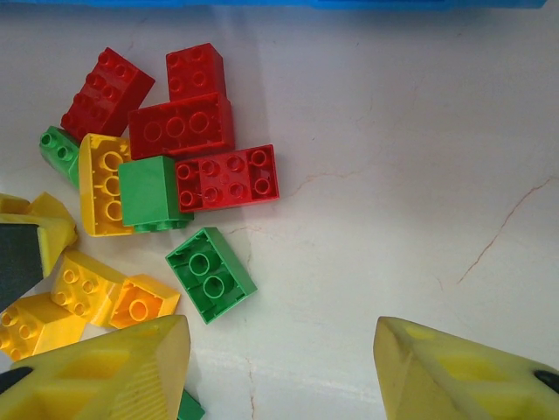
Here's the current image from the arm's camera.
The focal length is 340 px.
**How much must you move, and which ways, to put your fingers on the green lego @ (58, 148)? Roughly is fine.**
left 6 inches, up 0 inches, forward 6 inches

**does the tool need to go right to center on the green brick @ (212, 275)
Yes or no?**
no

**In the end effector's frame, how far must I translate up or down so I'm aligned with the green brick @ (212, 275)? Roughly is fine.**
down 2 inches

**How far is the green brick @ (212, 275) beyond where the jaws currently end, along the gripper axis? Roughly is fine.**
4 inches

